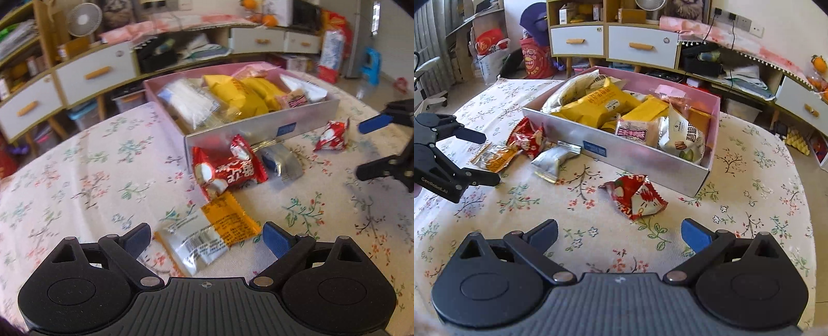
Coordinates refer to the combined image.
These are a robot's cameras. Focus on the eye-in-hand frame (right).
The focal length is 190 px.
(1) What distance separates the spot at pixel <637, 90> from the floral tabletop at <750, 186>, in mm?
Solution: 258
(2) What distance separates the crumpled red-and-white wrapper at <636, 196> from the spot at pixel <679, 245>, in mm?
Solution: 62
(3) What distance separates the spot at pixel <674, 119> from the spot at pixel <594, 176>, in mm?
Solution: 110
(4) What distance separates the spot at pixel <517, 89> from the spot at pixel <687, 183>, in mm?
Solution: 442
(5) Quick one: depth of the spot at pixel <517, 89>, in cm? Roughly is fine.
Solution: 39
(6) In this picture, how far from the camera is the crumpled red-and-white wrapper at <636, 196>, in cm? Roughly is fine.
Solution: 17
